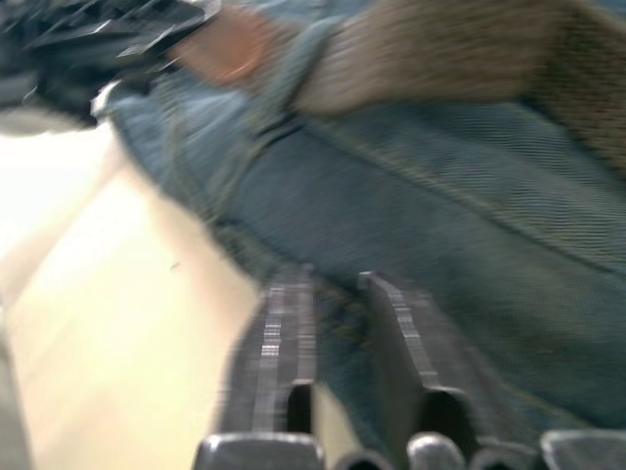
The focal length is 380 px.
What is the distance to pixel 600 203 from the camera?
9.9 centimetres

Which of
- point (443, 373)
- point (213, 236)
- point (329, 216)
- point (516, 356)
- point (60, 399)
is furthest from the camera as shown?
point (60, 399)

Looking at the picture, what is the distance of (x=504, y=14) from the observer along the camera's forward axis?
9.8cm

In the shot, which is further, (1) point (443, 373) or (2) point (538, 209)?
(2) point (538, 209)

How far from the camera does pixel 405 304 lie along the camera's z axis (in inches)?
3.07

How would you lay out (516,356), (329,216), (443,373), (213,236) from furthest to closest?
(213,236) > (329,216) > (516,356) > (443,373)

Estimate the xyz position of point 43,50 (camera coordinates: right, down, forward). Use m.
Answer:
(-0.104, -0.071, 0.147)

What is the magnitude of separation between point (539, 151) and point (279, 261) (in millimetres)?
84

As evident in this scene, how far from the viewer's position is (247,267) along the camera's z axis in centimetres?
14.3

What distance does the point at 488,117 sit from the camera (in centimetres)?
11.0

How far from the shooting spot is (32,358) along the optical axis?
0.235m

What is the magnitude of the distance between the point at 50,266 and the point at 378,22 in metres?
0.281

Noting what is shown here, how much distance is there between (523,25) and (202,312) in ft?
0.543

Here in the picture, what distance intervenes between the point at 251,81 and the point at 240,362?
0.108 meters

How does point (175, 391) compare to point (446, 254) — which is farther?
point (175, 391)

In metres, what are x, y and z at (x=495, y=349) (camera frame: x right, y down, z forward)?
(0.045, 0.029, 0.093)

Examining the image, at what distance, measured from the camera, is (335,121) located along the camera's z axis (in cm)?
12.4

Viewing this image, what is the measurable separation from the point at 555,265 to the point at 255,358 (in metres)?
0.077

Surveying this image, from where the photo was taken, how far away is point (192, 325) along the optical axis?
7.24 inches

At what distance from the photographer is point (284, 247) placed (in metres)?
0.126

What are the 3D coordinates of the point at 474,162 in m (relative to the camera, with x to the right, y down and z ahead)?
(0.046, -0.020, 0.108)

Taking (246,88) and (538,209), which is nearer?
(538,209)

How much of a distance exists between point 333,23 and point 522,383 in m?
0.112
